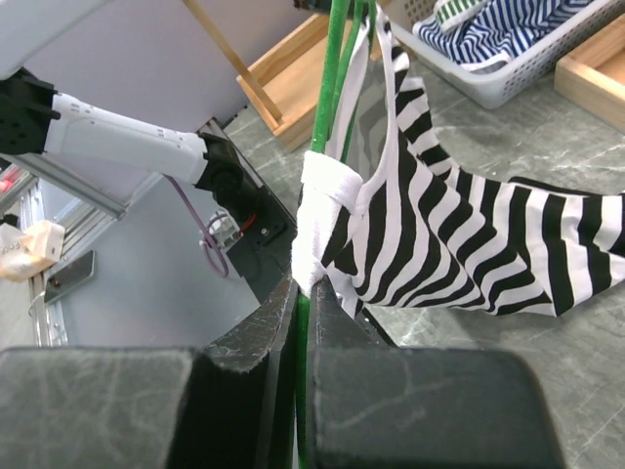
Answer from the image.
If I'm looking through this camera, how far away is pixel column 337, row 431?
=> 3.0 centimetres
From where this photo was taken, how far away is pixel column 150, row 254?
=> 75.9 centimetres
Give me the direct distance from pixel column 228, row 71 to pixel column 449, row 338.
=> 69.9 centimetres
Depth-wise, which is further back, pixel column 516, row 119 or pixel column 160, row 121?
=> pixel column 160, row 121
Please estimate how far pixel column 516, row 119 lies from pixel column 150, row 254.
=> 68.5 centimetres
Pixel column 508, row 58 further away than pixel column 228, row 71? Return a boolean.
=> false
